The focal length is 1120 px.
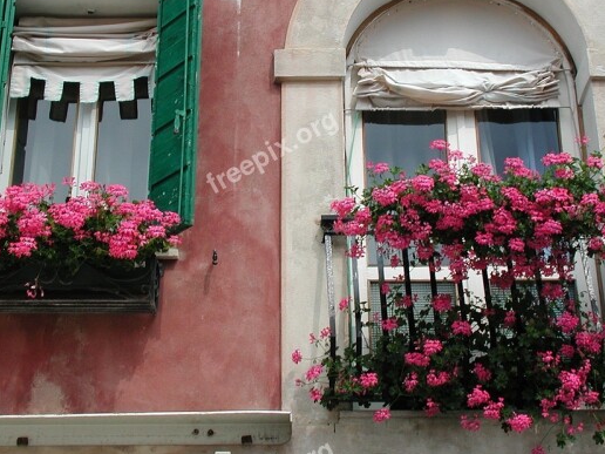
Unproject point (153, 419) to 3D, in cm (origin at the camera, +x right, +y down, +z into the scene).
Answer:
(-79, 102, 601)

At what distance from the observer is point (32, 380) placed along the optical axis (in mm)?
6245

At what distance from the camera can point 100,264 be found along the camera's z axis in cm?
615

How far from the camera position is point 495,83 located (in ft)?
24.4

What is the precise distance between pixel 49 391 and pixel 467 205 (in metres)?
2.49

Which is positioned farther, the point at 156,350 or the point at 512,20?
the point at 512,20

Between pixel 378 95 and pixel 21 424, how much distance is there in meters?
3.11

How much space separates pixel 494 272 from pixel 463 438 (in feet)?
2.94

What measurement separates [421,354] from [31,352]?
2184 millimetres

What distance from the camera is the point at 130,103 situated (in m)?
7.58

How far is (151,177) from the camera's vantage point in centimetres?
674

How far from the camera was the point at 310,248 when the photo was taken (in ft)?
21.5

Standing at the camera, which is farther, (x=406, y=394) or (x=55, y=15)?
(x=55, y=15)

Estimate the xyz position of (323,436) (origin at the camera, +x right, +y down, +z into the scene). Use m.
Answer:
(0.11, 1.12, 6.07)

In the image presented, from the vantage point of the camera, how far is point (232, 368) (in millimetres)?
6294

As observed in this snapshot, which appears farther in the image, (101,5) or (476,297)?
(101,5)

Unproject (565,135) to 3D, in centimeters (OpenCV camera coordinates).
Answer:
(173, -60, 737)

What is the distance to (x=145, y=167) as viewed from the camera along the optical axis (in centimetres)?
732

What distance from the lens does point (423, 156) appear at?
7371 mm

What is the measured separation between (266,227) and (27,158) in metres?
1.83

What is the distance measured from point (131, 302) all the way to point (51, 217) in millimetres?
641
